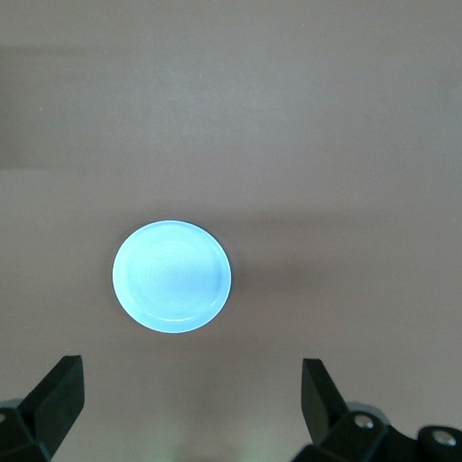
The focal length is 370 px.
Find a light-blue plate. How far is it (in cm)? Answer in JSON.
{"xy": [172, 271], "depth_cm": 59.8}
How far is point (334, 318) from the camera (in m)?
0.616
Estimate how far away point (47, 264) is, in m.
0.599
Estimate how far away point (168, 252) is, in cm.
59.2
